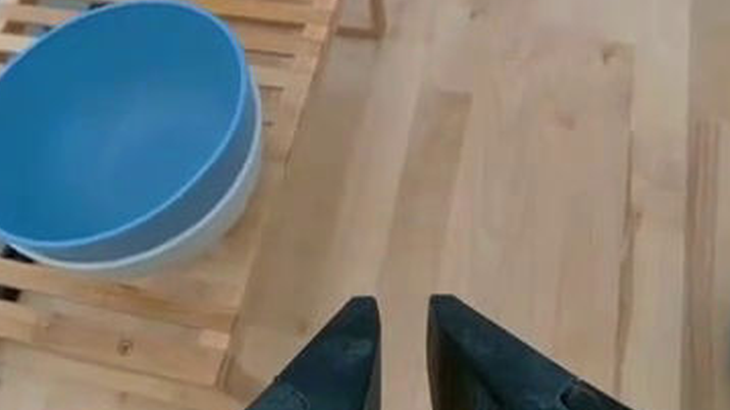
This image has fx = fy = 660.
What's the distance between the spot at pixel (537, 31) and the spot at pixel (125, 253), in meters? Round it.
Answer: 0.48
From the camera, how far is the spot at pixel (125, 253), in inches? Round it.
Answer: 12
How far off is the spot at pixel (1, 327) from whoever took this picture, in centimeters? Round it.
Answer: 37
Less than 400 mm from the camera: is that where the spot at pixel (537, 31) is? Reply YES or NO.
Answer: NO
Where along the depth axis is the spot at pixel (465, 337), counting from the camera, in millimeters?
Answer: 86
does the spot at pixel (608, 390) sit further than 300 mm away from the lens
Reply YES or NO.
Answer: YES
